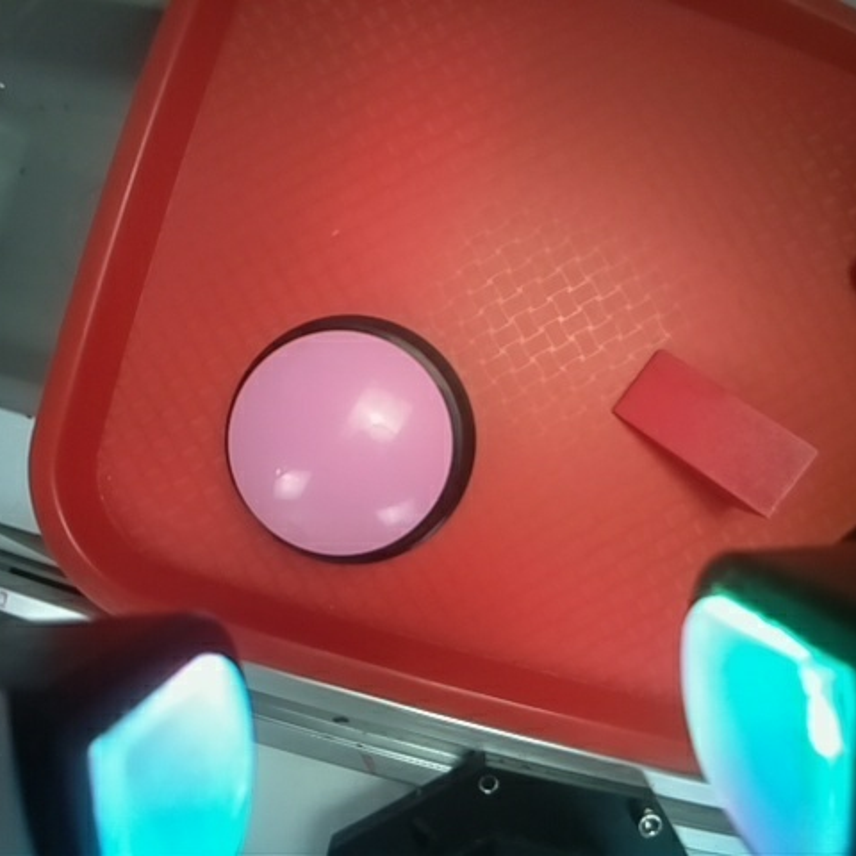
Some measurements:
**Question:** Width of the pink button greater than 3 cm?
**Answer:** Yes

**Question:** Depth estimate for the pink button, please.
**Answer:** 18.1 cm from the camera.

